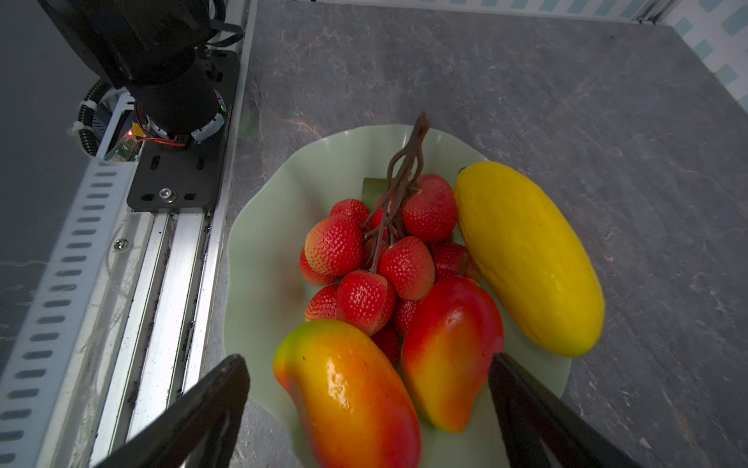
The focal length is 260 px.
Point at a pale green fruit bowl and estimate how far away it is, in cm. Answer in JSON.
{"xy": [320, 176], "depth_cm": 21.5}
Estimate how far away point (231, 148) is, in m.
0.27
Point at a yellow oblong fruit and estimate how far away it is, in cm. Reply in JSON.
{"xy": [526, 249], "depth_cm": 14.4}
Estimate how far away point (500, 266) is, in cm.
15.2
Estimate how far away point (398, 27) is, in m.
0.39
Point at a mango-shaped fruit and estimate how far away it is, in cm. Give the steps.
Position in the image: (336, 374)
Opposite edges: (301, 424), (398, 376)
Size in pixels = sqrt((398 - 301)**2 + (424 - 376)**2) = 108 px
Physical size ~ 4.9 cm
Distance from the camera = focal length * physical size / size in pixels = 260 * 4.9 / 108 = 11.8 cm
